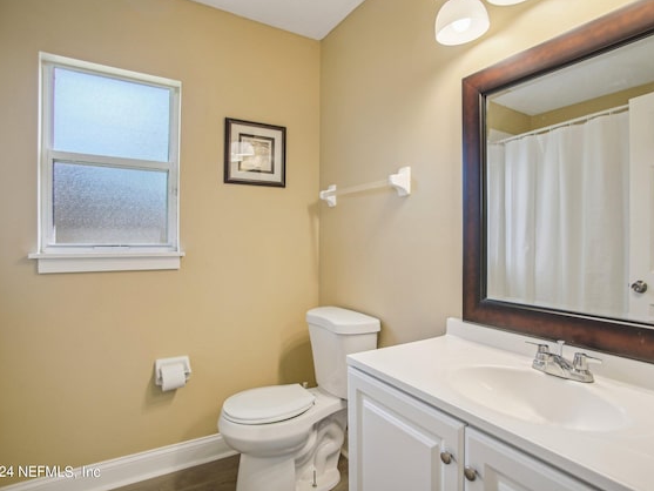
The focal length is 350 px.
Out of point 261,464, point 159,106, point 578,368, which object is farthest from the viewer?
point 159,106

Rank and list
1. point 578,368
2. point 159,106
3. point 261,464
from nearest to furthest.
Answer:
1. point 578,368
2. point 261,464
3. point 159,106

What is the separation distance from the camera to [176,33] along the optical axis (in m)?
1.89

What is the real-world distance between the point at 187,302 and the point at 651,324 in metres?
1.89

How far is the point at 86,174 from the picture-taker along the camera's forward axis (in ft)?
5.85

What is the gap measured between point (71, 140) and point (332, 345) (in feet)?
5.21

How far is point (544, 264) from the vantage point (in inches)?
42.0

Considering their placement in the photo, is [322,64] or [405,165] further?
[322,64]

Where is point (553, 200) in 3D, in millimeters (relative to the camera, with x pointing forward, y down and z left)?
(1038, -138, -694)

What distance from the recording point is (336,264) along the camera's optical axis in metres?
2.10

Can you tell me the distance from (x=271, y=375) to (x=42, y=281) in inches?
48.4

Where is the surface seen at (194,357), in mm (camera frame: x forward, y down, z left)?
(1936, 600, 705)

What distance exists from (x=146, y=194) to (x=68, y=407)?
3.47 feet

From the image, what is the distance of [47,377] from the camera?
5.44 ft

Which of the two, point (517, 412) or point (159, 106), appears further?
point (159, 106)

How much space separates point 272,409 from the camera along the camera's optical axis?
153 centimetres

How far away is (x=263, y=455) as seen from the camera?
1.48m

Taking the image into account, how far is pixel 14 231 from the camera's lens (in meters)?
1.60

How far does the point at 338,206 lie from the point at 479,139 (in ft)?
3.21

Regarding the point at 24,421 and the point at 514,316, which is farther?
the point at 24,421

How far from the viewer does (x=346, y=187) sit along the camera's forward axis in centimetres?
200

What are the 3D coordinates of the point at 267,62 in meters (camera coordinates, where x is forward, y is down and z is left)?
(2.12, -1.09, 0.35)

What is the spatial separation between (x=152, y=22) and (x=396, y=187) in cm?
150
